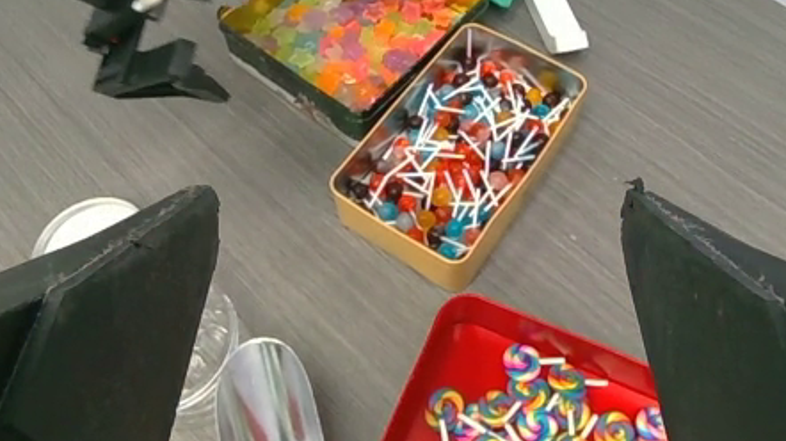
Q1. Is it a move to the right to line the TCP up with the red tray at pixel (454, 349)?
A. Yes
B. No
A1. A

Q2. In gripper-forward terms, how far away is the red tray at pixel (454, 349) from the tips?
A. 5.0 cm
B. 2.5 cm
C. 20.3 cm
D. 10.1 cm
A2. D

